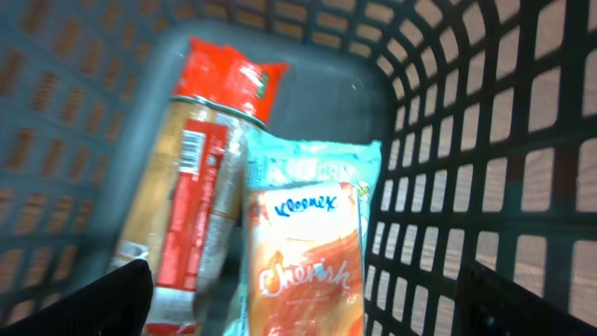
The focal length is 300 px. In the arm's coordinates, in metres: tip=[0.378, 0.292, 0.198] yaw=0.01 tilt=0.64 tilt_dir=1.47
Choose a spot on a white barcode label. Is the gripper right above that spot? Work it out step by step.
White barcode label: at (193, 138)
Going straight down, the gripper lands at: (289, 261)
Error right in the image ~ -0.070 m
Error up in the image ~ 0.080 m
Image right, in the arm's axes = (cos(yaw), sin(yaw)) = (cos(0.01), sin(0.01)) = (1.000, 0.010)
Image up, in the arm's axes = (-sin(yaw), cos(yaw)) = (-0.010, 1.000)
Move = error right * image right + error up * image up = -0.070 * (1.000, 0.010) + 0.080 * (-0.010, 1.000) = (-0.071, 0.079) m
Goal = tip + move = (0.378, 0.292) + (-0.071, 0.079) = (0.307, 0.371) m
Length of the move = sqrt((-0.071)**2 + 0.079**2) = 0.106 m
Lined up (within 0.02 m)? 0.106 >= 0.02, so no
